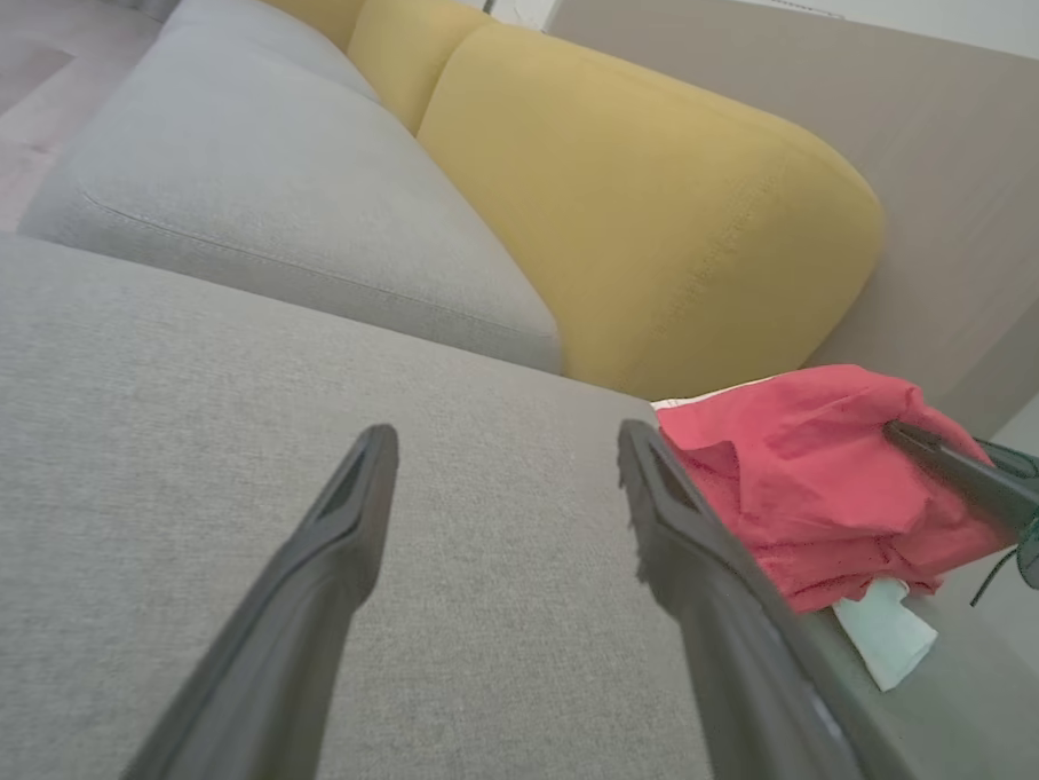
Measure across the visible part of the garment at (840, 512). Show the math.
Physical span ≈ 14.1 cm
Edges: (808, 368), (860, 599)
Span in pixels = √((860 - 808)² + (599 - 368)²) = 237 px
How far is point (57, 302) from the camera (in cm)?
26.3
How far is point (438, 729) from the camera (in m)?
0.180
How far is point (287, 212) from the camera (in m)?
0.546
